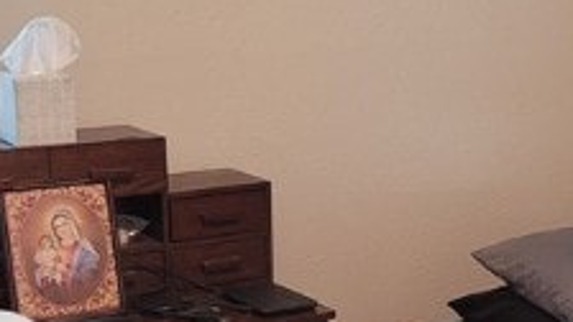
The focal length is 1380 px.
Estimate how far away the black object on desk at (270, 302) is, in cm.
281.2
